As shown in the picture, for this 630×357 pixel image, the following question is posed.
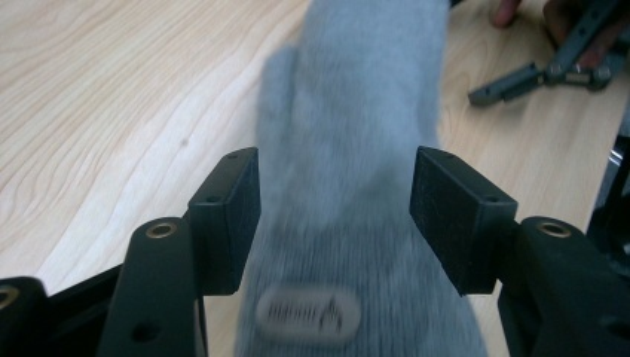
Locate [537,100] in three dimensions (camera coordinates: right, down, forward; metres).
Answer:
(0.167, -0.059, 0.240)

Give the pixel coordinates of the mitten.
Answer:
[349,112]

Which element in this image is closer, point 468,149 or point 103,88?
point 103,88

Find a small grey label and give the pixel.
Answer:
(309, 313)

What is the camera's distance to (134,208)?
17.0cm

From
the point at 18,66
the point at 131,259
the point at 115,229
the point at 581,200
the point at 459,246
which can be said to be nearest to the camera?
the point at 131,259

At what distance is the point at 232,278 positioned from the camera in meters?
0.083

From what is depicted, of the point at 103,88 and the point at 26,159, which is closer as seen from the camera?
the point at 26,159

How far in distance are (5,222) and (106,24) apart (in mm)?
132

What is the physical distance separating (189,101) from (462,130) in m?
0.180

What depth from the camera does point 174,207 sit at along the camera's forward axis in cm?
17.4

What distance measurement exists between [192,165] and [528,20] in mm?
293

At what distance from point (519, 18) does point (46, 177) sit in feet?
1.161

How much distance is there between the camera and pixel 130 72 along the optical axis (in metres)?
0.197

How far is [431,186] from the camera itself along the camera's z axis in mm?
101

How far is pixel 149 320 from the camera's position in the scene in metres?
0.052

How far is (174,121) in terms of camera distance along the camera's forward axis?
0.191 m

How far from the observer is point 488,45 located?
252 mm

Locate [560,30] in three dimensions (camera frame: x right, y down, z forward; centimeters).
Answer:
(17.6, -10.6, 22.9)
